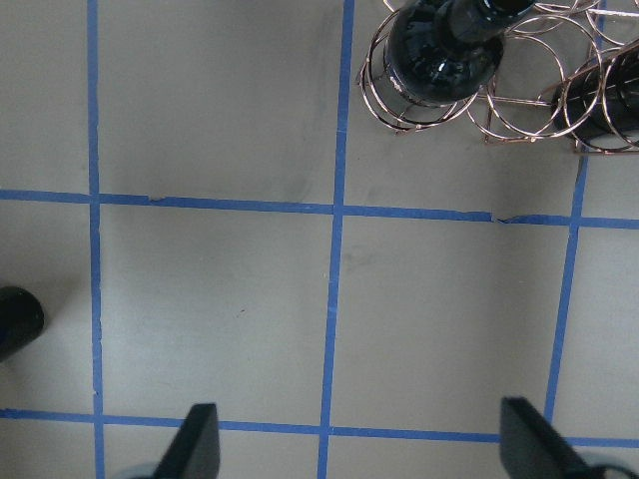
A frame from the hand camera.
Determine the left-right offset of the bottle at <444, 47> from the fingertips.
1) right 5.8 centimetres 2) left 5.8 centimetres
1
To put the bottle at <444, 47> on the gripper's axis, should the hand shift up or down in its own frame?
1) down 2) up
2
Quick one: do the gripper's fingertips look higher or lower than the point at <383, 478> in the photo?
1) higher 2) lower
1
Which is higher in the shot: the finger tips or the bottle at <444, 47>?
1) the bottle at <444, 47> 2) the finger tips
1
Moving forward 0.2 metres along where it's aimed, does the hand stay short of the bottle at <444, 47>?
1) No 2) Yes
1
